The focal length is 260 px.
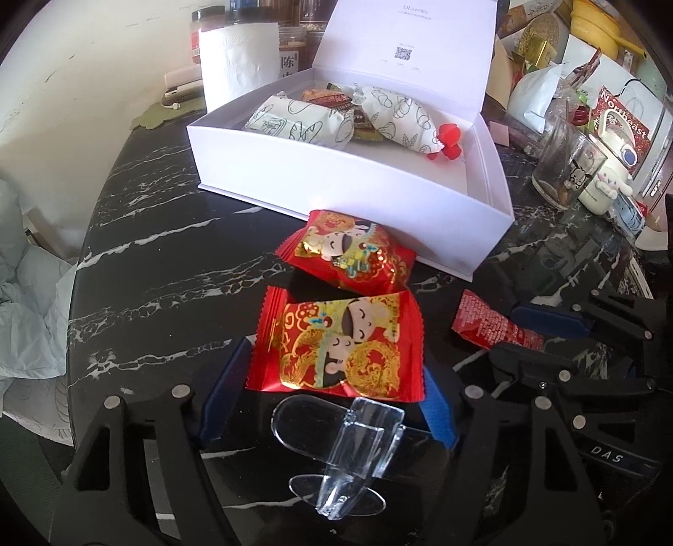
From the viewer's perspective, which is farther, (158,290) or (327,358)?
(158,290)

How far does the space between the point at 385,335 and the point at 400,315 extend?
12mm

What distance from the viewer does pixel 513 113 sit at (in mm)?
313

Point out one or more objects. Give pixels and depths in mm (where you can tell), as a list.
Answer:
- clear plastic clip (349,454)
- red ketchup sachet (492,326): 131 mm
- open white box (337,185): 145 mm
- paper roll (238,59): 182 mm
- glass (566,164)

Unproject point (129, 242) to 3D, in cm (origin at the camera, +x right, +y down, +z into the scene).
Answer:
(-15.5, -2.1, 15.7)

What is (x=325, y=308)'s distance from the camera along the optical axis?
0.115m

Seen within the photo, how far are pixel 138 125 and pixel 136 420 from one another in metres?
0.442

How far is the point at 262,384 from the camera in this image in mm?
103

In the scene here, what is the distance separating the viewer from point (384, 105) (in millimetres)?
200

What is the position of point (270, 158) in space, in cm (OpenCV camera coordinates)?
(-3.5, -6.8, 14.6)

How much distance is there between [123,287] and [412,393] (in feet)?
0.600

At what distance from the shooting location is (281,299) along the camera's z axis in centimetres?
12.2

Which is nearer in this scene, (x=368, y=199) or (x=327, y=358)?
(x=327, y=358)

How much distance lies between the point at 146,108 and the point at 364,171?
513mm

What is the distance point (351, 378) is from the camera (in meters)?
0.096

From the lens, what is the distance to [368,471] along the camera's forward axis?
0.268 feet

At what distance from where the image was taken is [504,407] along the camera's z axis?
0.062 m

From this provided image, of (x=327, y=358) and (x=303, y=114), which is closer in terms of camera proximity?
(x=327, y=358)
